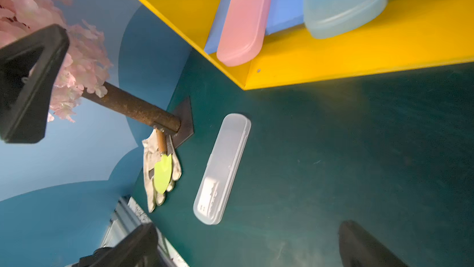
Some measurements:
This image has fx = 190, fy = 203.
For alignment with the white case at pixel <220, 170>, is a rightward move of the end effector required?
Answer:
nope
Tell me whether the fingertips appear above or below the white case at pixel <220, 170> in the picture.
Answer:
below
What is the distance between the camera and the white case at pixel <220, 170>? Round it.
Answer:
41 centimeters
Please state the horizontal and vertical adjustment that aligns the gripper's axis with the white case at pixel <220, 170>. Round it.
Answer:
5 centimeters left, 17 centimeters down
